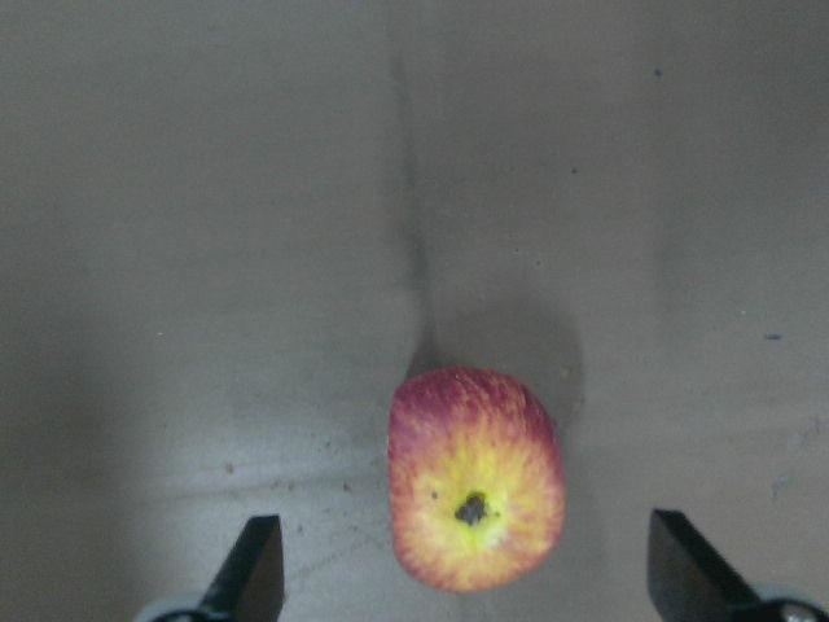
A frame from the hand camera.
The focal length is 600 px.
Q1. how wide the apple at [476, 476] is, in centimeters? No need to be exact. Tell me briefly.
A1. Around 5 cm, I'd say.

